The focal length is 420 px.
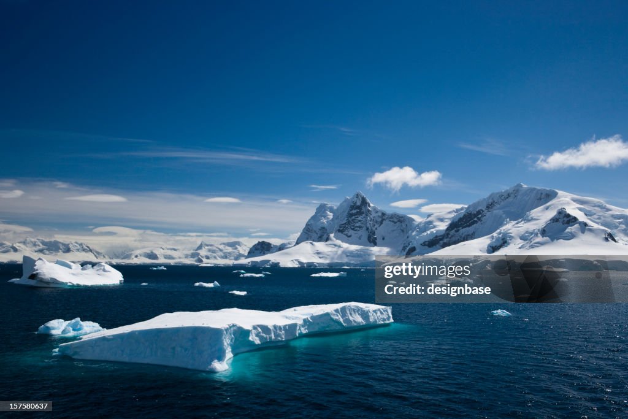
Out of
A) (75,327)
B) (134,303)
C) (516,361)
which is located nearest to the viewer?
(516,361)

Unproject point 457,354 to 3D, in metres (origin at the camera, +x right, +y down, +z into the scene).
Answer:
(13.39, 13.53, 38.91)

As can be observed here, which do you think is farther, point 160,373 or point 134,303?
point 134,303

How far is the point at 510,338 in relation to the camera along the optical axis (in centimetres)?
4653

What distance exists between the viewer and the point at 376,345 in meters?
42.8

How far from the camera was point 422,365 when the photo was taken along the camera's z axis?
1362 inches

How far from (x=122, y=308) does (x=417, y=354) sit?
159 feet

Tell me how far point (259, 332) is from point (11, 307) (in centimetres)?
5061

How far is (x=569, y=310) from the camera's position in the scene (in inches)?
2810

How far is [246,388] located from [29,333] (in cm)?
3092

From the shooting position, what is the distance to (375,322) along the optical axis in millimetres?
53312

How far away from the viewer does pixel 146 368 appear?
31812 millimetres

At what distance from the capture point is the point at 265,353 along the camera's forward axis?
38500 mm

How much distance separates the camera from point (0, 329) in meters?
46.2

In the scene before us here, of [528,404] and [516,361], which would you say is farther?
[516,361]

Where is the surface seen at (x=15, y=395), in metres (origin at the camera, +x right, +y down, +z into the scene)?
(-18.63, 11.64, 25.98)

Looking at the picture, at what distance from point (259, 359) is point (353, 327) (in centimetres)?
1814

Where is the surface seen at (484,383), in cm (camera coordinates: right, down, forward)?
(1229, 1249, 2994)

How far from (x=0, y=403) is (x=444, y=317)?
179 ft

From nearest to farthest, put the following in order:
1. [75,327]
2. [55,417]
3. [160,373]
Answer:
[55,417] < [160,373] < [75,327]

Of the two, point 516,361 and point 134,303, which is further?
point 134,303

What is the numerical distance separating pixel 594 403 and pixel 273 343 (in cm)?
2611

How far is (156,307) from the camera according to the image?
223ft
